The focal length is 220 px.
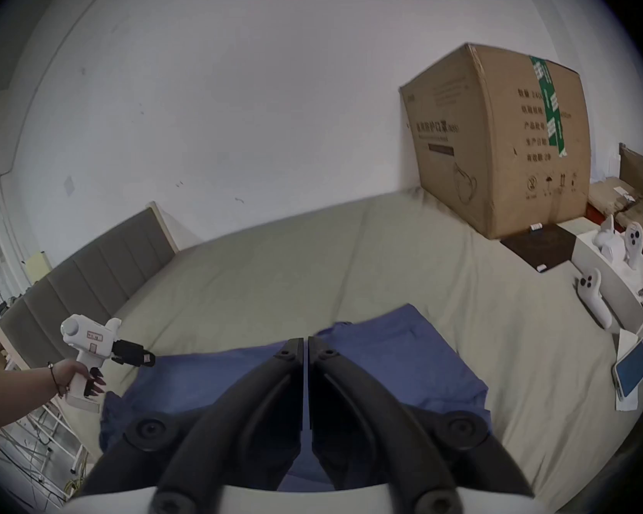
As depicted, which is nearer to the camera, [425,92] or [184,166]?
[425,92]

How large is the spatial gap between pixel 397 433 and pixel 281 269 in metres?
0.611

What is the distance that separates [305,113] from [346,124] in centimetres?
20.0

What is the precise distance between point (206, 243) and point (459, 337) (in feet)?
4.166

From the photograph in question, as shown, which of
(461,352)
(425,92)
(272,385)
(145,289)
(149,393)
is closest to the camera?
(272,385)

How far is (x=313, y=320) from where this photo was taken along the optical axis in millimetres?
422

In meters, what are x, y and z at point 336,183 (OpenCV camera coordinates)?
(0.077, -0.361, 1.039)

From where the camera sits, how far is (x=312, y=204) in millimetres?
1093

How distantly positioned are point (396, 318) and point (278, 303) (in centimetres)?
27.1

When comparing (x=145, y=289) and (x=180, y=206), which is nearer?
(x=145, y=289)

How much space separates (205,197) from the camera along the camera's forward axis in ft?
3.591

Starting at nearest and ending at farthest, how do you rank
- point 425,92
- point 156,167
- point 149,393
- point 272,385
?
point 272,385 < point 149,393 < point 425,92 < point 156,167

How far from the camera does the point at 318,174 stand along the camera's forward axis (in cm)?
101.9

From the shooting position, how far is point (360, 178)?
3.341 feet

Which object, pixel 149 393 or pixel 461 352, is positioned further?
pixel 149 393

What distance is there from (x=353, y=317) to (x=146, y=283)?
43.59 inches

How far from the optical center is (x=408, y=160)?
0.957m

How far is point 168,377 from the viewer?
343mm

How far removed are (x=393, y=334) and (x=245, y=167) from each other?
1.021 m

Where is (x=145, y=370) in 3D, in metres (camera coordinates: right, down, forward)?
(-0.421, 0.284, 0.369)

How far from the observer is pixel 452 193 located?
66.1 cm

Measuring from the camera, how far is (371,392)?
65 mm

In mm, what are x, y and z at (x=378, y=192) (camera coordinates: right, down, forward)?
(291, -321, 1049)
